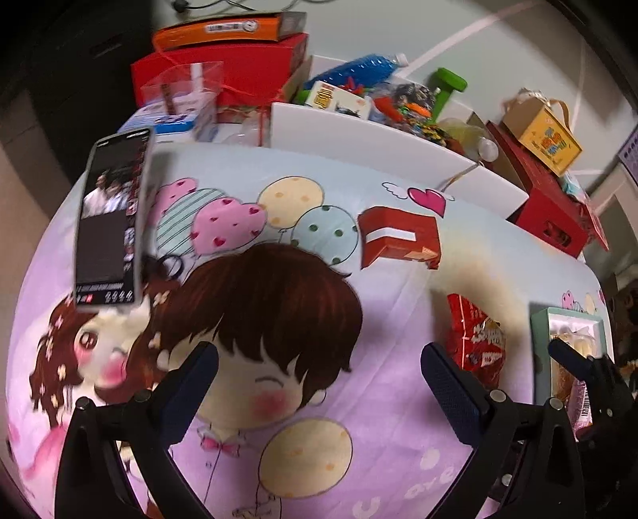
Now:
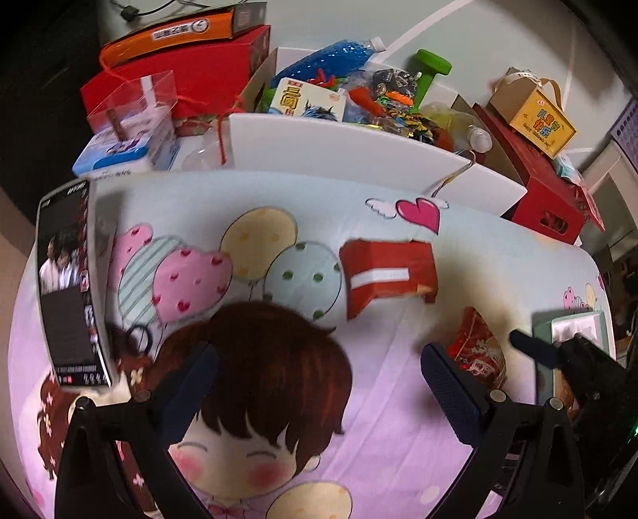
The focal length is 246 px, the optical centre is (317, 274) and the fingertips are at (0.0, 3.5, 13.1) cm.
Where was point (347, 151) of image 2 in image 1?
[369, 144]
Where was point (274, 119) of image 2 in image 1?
[309, 111]
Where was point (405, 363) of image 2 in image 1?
[410, 315]
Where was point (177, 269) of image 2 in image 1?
[217, 213]
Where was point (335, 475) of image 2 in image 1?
[339, 414]
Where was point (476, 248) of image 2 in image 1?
[478, 236]
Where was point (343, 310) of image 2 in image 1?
[358, 261]
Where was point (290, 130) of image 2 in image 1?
[322, 121]
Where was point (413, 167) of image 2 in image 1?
[425, 164]
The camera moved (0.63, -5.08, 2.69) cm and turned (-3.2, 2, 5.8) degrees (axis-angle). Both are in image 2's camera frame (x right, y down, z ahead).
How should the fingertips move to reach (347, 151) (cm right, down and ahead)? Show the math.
Same point in image 1: (369, 144)
Lens distortion: too large to triangulate
Estimated depth ≈ 23.2 cm
Right of the camera ≈ 3.1 cm
Down from the camera ≈ -12.9 cm
From the fingertips = (right, down, depth) − fingertips = (3.1, -12.9, 23.2) − (0.0, 3.5, 13.1) = (3.1, -16.4, 10.1) cm
Would closing now pinch that exact spot? no
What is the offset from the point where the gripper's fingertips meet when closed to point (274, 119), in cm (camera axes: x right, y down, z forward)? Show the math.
Same point in image 1: (309, 111)
Lens distortion: too large to triangulate
Estimated depth ≈ 20.1 cm
Right of the camera ≈ -4.2 cm
Down from the camera ≈ -14.9 cm
From the fingertips = (right, down, depth) − fingertips = (-4.2, -14.9, 20.1) − (0.0, 3.5, 13.1) = (-4.2, -18.4, 7.0) cm
Would closing now pinch that exact spot? no
